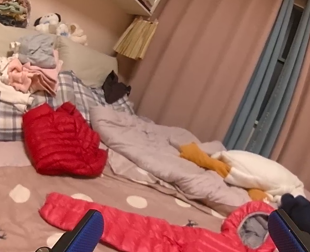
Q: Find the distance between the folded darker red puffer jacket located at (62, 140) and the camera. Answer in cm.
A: ~60.0 centimetres.
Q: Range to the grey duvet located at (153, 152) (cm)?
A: ~91.8 centimetres.
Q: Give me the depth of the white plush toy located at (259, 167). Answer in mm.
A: ~802 millimetres.
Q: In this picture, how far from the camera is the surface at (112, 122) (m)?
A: ~1.021 metres.
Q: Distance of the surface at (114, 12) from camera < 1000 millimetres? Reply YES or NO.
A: NO.
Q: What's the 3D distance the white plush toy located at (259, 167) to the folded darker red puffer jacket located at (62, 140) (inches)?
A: ~33.0 inches.
